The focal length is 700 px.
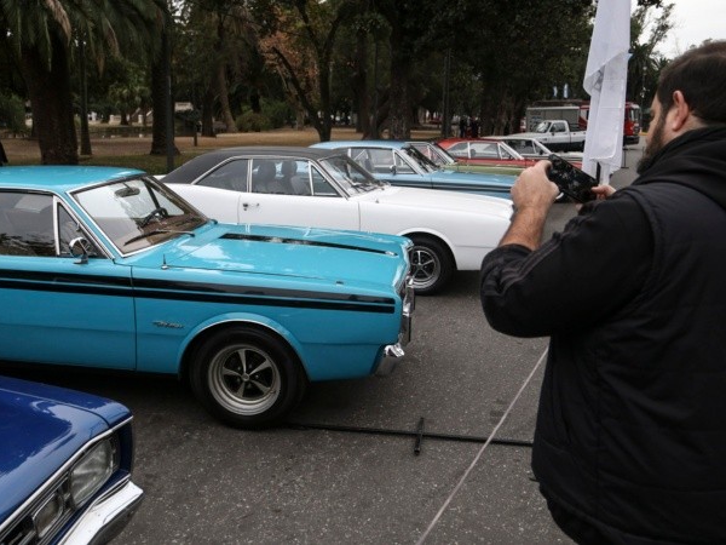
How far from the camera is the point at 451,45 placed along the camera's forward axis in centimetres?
2175

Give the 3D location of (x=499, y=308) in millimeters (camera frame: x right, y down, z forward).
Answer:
(311, 82, 1631)

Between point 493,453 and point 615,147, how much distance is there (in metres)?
1.82

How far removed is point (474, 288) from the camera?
8.06 m

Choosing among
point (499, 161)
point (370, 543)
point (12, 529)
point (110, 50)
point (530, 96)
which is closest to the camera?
point (12, 529)

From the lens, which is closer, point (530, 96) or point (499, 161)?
point (499, 161)

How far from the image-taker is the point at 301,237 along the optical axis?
510 centimetres

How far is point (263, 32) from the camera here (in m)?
25.2

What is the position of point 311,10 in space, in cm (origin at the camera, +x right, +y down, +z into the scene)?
(-198, -1003, 2680)

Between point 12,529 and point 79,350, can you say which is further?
point 79,350

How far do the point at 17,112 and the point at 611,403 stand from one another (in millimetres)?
49873

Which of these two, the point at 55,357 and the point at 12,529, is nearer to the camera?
the point at 12,529

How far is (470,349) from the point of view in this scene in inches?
234

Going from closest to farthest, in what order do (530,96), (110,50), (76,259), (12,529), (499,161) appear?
(12,529)
(76,259)
(499,161)
(110,50)
(530,96)

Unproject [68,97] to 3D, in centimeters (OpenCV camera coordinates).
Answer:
(-831, -493, 1934)

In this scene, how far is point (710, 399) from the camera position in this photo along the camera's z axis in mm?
1484

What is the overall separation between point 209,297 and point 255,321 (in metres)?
0.31

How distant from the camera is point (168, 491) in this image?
11.7 ft

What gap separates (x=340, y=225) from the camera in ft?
24.3

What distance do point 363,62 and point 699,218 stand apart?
32.0m

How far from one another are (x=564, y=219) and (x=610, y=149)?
35.7 feet

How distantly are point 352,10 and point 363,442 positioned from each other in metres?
20.8

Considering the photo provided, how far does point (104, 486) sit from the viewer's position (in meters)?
2.61
